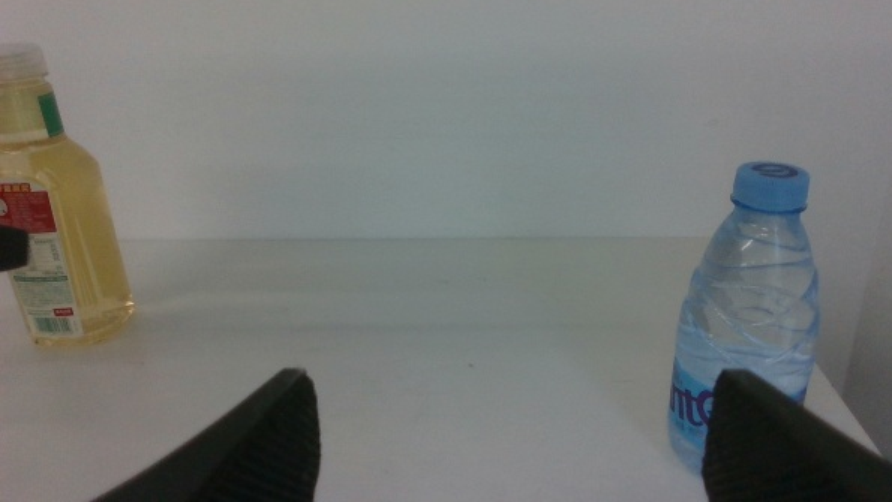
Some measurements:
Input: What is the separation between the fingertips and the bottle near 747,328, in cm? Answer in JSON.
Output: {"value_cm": 23.2}
